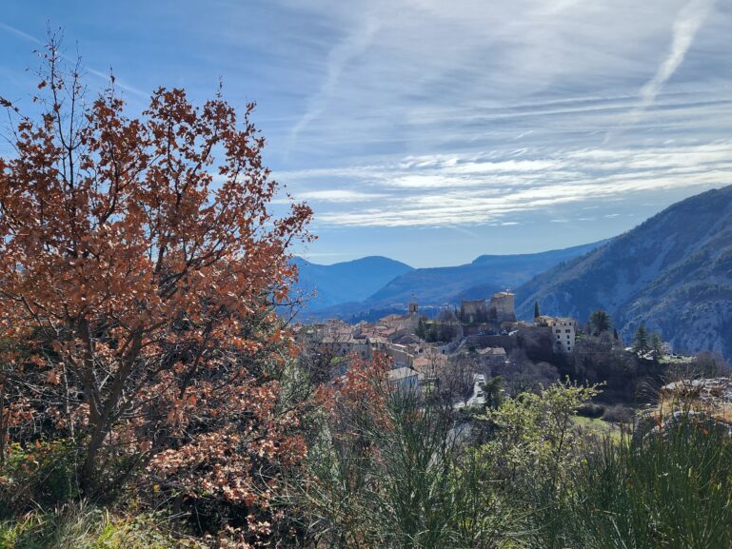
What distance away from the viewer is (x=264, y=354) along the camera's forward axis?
9752 mm

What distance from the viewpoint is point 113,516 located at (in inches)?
222

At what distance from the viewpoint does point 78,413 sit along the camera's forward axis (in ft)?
22.8

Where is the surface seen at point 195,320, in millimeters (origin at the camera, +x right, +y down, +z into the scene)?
(-1572, 423, 4645)

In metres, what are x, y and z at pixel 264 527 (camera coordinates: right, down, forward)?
(-1.53, 3.80, 7.59)

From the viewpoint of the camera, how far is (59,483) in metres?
5.80

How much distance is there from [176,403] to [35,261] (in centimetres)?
205

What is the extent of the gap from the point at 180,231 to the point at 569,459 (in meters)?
9.71

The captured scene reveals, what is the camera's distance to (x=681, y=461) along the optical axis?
3.35 meters

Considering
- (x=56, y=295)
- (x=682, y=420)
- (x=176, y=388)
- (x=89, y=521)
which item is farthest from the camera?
(x=176, y=388)

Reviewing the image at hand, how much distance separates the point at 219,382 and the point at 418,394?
3.34 metres

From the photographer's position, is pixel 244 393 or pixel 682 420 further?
pixel 244 393

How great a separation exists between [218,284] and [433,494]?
2.79m

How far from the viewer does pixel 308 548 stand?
717 centimetres

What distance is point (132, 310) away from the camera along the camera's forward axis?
4568 millimetres

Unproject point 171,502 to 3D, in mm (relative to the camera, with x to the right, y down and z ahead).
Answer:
(-2929, 3444, 7585)

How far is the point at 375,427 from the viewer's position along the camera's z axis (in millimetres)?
5291

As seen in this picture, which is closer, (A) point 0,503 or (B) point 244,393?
(A) point 0,503

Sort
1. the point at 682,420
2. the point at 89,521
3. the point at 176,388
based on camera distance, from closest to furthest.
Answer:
the point at 682,420 < the point at 89,521 < the point at 176,388

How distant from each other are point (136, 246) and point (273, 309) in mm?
6385

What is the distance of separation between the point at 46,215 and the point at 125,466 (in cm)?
347

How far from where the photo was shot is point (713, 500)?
9.86 feet
